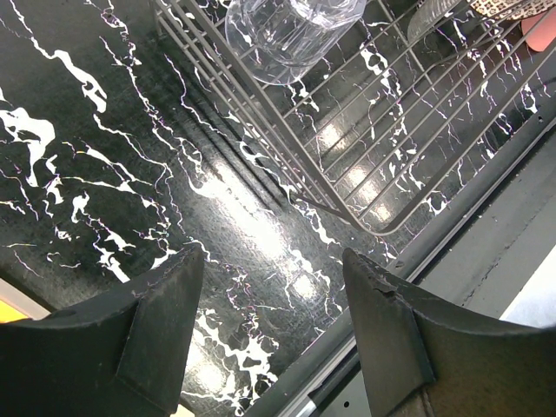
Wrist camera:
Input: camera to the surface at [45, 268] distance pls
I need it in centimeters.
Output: 24.8 cm
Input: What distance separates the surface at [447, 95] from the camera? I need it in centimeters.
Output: 38.4 cm
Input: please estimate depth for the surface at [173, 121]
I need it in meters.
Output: 0.280 m
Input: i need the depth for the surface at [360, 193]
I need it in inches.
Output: 13.7 in
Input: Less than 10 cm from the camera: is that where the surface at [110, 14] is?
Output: Nope
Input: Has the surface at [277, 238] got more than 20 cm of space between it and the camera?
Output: Yep
